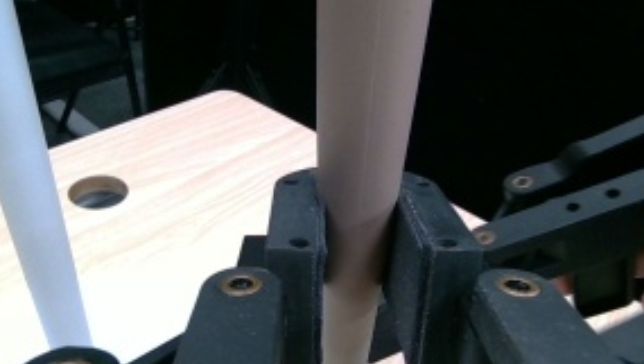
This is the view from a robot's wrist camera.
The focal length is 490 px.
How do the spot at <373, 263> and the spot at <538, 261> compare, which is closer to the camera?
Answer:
The spot at <373, 263> is closer.
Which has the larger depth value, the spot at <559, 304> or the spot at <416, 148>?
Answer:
The spot at <416, 148> is farther.
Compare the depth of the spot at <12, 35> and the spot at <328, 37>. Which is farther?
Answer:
The spot at <12, 35> is more distant.
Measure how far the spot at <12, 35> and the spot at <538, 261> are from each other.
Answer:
Close to 16.4 centimeters.
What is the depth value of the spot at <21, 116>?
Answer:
15.4 centimeters from the camera.
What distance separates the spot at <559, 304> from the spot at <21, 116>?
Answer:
My estimate is 15.8 centimeters.
